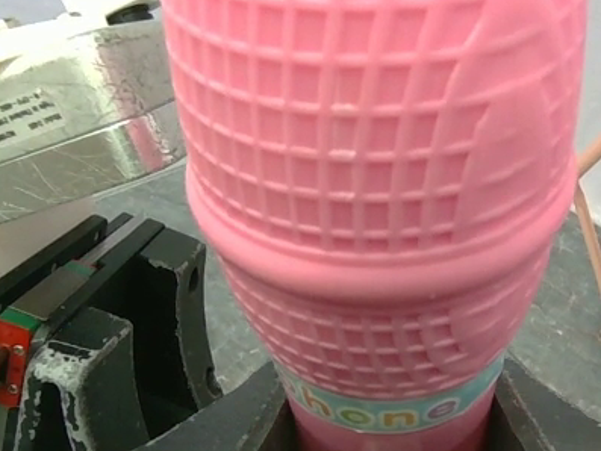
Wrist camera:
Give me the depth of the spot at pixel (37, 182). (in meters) approximately 0.117 metres
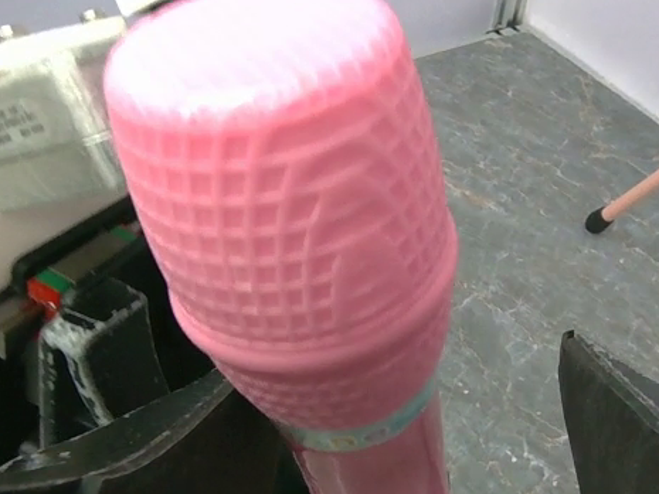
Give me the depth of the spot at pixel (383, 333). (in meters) approximately 0.080 metres
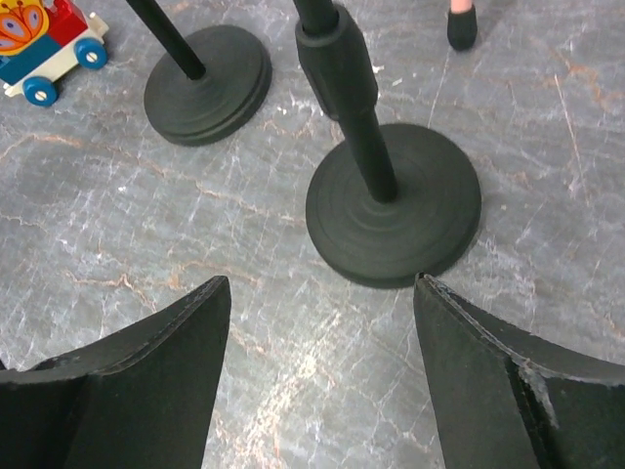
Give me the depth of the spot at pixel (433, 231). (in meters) approximately 0.238 metres
